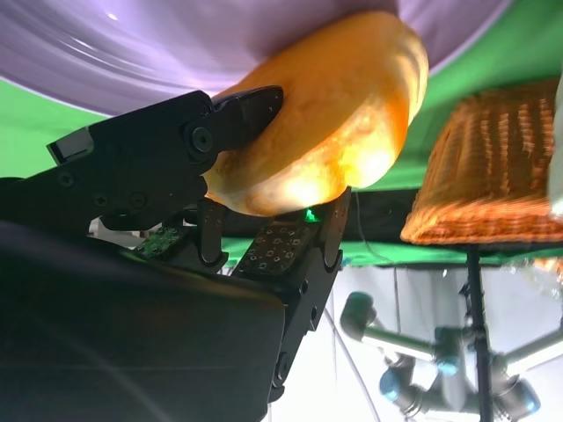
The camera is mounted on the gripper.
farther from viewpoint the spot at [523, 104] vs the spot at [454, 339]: The spot at [454, 339]
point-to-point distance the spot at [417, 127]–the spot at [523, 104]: 7 cm
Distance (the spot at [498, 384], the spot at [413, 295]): 50 cm
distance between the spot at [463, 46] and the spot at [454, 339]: 137 cm
